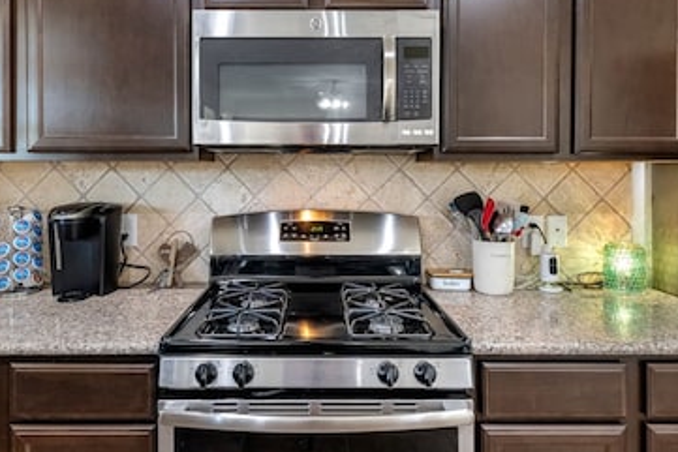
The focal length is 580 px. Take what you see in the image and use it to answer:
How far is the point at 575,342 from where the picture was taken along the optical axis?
1.63 metres

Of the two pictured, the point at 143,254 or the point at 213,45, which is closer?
the point at 213,45

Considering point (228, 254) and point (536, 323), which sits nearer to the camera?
point (536, 323)

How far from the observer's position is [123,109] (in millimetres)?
1859

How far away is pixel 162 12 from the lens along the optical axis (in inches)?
71.6

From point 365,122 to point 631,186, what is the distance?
115 centimetres

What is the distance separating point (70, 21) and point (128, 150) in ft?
1.53

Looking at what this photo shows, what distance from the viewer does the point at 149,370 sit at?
1.59 metres

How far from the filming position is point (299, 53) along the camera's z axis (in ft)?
5.98

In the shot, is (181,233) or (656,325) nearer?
(656,325)

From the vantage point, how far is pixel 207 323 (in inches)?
68.0

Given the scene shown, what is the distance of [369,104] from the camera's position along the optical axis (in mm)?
1847

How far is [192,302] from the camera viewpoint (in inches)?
77.8

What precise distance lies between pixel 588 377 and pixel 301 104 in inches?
45.5

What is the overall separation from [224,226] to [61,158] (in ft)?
2.03

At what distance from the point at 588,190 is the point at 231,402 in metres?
1.55

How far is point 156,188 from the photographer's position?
2.23 metres

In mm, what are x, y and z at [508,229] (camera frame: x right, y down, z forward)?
(615, 6, 2134)

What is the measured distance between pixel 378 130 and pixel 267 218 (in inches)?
23.6

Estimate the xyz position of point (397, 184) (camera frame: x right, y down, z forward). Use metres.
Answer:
(0.22, -0.17, 2.24)

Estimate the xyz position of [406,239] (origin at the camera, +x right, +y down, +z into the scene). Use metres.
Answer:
(0.25, 0.04, 2.20)
